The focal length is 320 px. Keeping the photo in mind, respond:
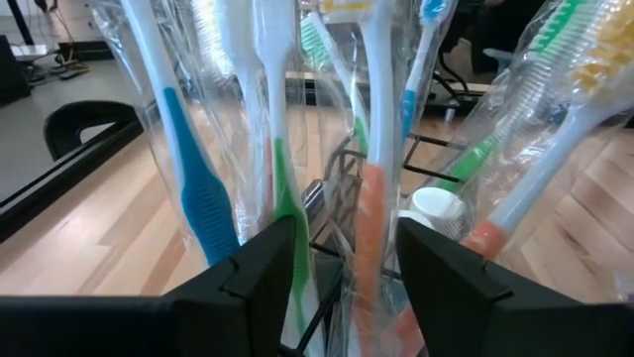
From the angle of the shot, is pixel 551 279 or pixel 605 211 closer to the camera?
pixel 551 279

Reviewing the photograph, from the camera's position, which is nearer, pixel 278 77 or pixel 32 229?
pixel 278 77

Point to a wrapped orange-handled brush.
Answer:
[369, 238]

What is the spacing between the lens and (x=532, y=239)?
0.260 meters

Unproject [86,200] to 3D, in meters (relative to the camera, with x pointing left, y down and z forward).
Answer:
(0.196, 0.016, 0.268)

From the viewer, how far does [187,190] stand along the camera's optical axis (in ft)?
0.295

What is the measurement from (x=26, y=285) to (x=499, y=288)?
0.867 ft

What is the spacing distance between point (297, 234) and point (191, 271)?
14.4 centimetres

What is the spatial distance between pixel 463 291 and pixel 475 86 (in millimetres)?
510

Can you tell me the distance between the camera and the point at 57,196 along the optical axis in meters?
0.272

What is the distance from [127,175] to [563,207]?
1.341ft

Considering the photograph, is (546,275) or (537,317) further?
(546,275)

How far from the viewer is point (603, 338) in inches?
1.48

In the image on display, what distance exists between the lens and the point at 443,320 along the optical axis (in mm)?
76

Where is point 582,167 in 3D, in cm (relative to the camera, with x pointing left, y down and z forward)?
(-29.8, -1.6, 35.8)

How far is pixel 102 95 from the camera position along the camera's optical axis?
237.4 cm

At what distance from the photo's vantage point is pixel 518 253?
0.245 m

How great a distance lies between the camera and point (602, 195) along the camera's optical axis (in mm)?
314
